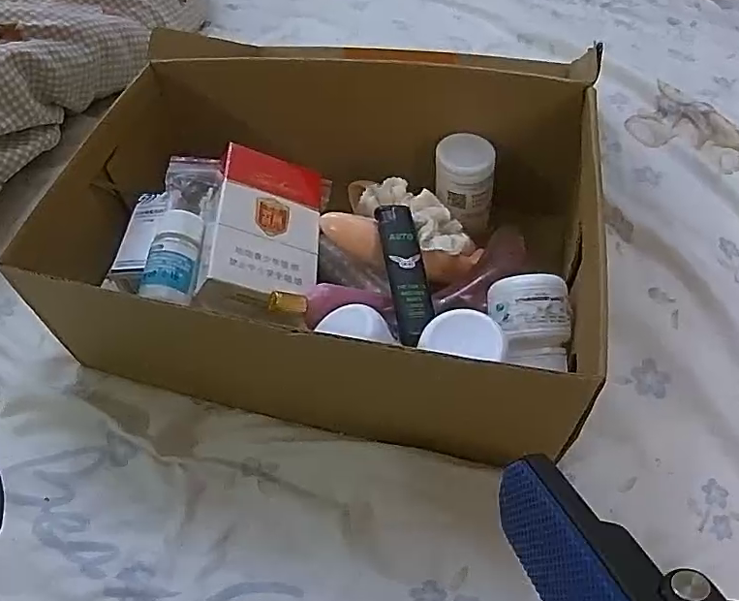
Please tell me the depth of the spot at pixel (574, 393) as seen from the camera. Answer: 0.214 metres
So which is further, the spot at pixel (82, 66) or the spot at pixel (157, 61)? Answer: The spot at pixel (82, 66)
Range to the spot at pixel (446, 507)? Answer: 0.262 metres
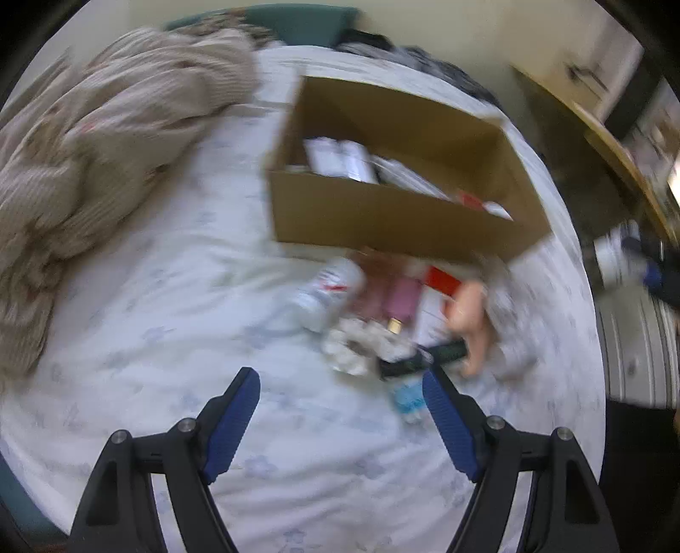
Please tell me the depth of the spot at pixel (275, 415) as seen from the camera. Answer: 0.175 metres
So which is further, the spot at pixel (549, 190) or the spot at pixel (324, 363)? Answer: The spot at pixel (549, 190)
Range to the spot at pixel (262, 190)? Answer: 0.271 metres
